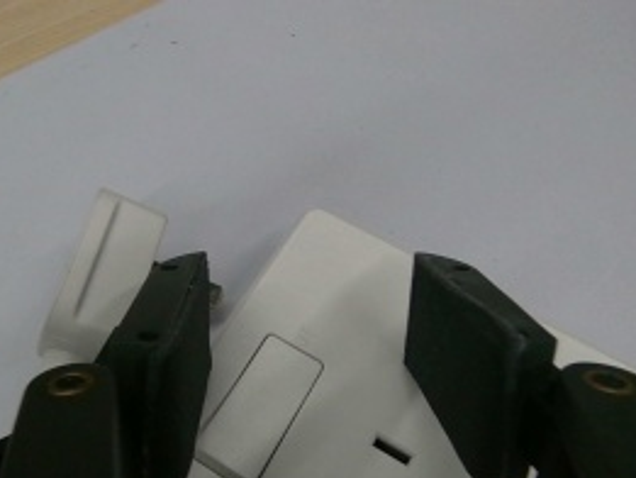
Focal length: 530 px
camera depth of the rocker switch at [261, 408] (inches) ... 4
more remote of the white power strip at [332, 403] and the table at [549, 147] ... table
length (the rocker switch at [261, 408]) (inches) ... 1
